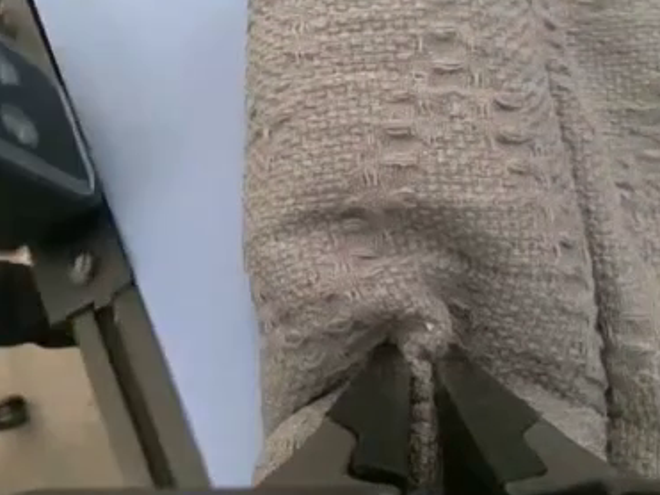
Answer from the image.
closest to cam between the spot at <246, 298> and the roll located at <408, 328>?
roll located at <408, 328>
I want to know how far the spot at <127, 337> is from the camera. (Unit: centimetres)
16.2
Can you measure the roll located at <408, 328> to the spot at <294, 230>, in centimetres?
2.9
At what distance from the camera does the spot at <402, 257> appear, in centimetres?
10.7
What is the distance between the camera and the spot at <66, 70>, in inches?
7.5
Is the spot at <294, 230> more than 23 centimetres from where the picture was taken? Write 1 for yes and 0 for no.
0
